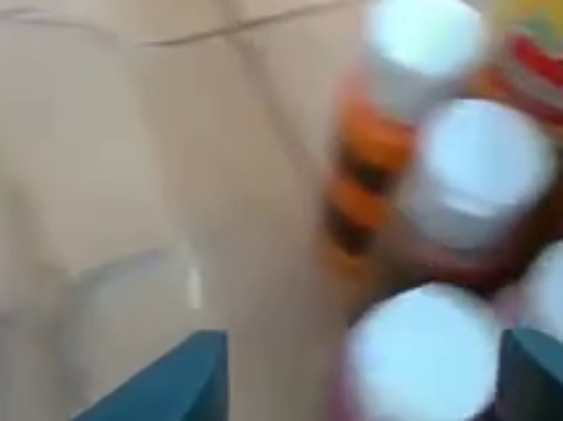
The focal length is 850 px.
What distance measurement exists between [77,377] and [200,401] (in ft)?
0.591

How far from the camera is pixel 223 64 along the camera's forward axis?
12.48 inches

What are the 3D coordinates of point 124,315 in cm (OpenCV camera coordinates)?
(-4.8, 3.3, 26.5)

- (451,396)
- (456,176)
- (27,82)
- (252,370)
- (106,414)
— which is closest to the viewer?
(106,414)

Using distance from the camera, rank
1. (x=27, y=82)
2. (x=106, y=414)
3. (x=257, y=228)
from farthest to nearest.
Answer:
(x=27, y=82) → (x=257, y=228) → (x=106, y=414)

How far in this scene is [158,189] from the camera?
28.9 cm

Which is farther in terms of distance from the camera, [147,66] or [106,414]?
[147,66]

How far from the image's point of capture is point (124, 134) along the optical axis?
0.299 metres

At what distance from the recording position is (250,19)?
0.329 metres

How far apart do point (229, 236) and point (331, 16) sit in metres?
0.104

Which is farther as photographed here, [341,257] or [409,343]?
[341,257]

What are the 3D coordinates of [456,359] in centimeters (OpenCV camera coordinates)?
(3.1, 2.7, 15.1)

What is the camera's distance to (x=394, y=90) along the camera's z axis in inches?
7.83

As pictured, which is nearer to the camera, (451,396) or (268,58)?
(451,396)

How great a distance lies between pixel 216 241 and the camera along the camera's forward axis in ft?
0.918

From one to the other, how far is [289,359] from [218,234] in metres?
0.049

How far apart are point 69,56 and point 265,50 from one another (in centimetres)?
7.2

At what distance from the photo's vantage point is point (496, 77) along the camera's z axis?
20.2 cm

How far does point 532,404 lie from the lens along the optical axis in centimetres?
9.4

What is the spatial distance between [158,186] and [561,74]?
0.146m

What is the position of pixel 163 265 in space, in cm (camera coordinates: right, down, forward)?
(-3.8, 1.8, 27.4)

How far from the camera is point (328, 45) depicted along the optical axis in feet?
1.062

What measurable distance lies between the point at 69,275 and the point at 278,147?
84 mm
